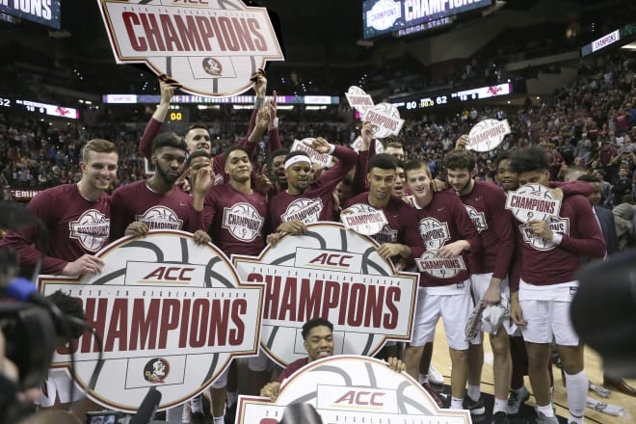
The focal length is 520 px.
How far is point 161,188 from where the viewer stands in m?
3.21

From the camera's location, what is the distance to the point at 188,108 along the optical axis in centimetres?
2981

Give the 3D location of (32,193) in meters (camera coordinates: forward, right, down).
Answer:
(16.95, -9.38, -0.62)

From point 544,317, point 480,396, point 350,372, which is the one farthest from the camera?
point 480,396

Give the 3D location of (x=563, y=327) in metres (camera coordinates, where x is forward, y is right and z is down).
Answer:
(3.25, 1.54, 0.73)

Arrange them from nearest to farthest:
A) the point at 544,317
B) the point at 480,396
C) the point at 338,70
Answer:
the point at 544,317, the point at 480,396, the point at 338,70

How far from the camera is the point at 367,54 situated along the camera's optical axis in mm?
33375

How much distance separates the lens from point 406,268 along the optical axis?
378cm

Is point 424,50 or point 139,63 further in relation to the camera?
point 424,50

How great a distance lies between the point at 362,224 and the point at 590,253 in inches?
56.3

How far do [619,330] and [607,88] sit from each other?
19.1 m

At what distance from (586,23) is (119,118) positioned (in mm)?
24813

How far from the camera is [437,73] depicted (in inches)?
1160

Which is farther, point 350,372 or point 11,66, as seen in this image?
point 11,66

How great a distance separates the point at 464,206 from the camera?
145 inches

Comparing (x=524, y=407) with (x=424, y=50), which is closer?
(x=524, y=407)

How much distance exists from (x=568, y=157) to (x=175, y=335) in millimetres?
9609

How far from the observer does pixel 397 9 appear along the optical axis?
2442 cm

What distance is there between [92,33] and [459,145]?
100ft

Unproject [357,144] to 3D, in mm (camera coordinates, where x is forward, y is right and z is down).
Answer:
(5469, 413, -720)

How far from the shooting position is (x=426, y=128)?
25.5m

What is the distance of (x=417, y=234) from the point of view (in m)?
3.62

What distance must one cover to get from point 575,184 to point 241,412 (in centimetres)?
256
